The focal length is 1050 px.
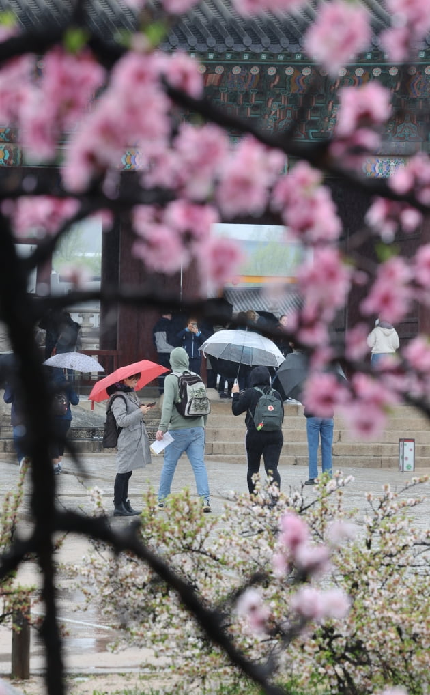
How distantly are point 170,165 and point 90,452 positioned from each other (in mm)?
13882

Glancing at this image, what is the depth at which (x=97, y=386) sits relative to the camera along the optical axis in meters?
9.85

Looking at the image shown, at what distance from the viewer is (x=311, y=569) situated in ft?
10.5

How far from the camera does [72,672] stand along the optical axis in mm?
5258

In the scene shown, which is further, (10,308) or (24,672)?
(24,672)

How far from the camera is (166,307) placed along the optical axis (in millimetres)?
1615

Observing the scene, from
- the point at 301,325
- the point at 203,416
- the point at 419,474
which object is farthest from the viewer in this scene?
the point at 419,474

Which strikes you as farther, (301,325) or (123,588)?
(123,588)

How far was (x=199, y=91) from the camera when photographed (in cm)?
193

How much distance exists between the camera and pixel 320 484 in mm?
5043

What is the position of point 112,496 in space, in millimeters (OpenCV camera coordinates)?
(-1081, 1579, 11133)

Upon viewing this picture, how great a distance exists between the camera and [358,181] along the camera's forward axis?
5.41ft

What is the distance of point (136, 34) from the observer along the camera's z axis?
1.59 m

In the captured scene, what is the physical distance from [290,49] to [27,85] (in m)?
15.7

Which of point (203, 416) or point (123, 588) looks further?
point (203, 416)

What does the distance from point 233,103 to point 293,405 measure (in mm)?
5278

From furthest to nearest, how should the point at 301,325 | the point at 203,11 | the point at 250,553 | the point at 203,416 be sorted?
the point at 203,11 → the point at 203,416 → the point at 250,553 → the point at 301,325

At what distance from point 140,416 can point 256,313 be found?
31.2ft

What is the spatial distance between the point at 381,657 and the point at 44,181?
319 centimetres

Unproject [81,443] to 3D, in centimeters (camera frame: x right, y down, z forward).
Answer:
(-197, 142, 1554)

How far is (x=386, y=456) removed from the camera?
1559cm

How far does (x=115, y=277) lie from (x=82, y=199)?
19.1 meters

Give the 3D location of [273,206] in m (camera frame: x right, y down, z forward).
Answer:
(0.10, -0.25, 1.87)
